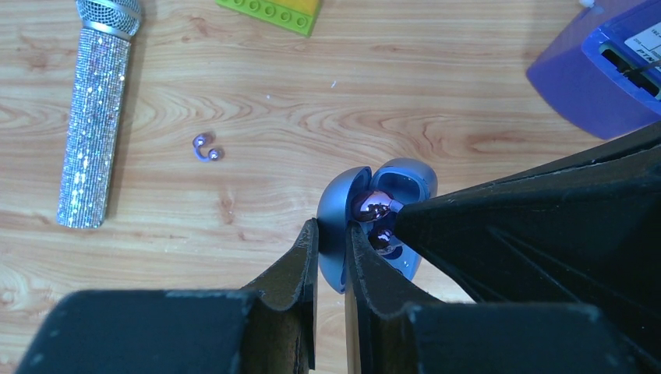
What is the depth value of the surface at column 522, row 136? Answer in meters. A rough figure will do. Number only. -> 0.30
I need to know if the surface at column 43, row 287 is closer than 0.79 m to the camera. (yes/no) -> yes
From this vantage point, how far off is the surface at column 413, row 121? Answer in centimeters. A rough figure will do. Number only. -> 31
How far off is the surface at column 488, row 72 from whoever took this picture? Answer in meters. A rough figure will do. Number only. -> 0.30
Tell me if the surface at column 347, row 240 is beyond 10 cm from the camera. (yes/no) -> yes
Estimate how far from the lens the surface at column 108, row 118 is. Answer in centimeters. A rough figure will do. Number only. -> 32
